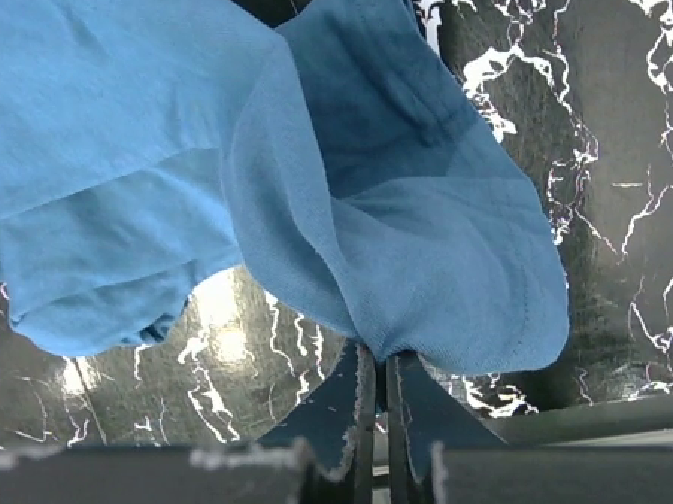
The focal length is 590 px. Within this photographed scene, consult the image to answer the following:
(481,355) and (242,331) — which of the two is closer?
(481,355)

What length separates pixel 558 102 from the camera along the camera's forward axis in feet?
0.937

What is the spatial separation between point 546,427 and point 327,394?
300mm

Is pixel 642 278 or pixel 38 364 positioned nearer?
pixel 642 278

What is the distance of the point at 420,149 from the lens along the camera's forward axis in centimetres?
28.1

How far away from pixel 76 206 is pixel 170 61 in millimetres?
83

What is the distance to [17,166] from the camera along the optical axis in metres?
0.255

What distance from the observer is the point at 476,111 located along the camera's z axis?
0.272 metres

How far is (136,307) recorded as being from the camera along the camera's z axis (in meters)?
0.301

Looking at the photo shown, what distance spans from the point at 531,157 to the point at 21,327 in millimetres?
262

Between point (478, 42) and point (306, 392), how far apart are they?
0.221 meters

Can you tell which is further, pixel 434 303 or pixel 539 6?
pixel 539 6

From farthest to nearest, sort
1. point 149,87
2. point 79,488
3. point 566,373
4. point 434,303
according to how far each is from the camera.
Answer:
point 566,373, point 149,87, point 434,303, point 79,488

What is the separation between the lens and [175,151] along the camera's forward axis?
0.256 meters

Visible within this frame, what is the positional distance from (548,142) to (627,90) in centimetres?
4.5

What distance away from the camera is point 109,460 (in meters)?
0.035

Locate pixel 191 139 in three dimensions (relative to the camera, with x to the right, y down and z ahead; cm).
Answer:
(-6.0, -4.7, 25.2)

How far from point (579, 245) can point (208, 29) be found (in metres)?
0.216

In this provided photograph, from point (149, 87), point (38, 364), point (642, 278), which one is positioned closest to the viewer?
point (149, 87)

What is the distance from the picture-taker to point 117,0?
0.234 meters

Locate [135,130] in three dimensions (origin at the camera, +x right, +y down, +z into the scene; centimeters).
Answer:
(-8.3, -5.1, 25.2)

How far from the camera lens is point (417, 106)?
27.7 cm

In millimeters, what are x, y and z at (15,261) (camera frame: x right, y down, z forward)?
(-143, 5, 273)
